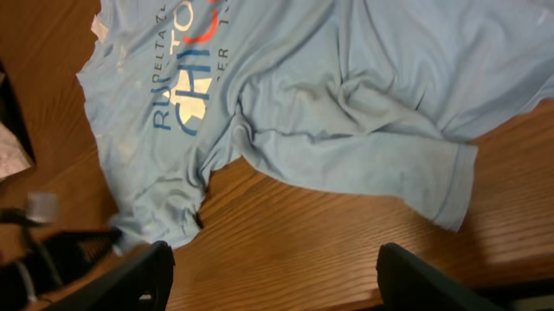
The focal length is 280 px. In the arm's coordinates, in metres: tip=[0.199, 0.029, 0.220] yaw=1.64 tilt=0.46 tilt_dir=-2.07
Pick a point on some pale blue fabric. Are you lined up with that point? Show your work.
Pale blue fabric: pixel (358, 85)
Spot straight below the gripper: (358, 150)
Gap right in the picture ~ -0.003 m
Gap up in the picture ~ 0.068 m
Picture right, in the arm's axes = (cos(yaw), sin(yaw)) = (cos(1.64), sin(1.64)) = (-0.069, 0.998)
Picture up, in the arm's axes = (-sin(yaw), cos(yaw)) = (-0.998, -0.069)
Move = gap right * picture right + gap up * picture up = -0.003 * (-0.069, 0.998) + 0.068 * (-0.998, -0.069) = (-0.068, -0.008) m
New position = tip + move = (0.199, 0.029) + (-0.068, -0.008) = (0.131, 0.021) m
Length of the move = sqrt((-0.068)**2 + (-0.008)**2) = 0.068 m
Lined up (within 0.02 m)? 0.068 >= 0.02, so no
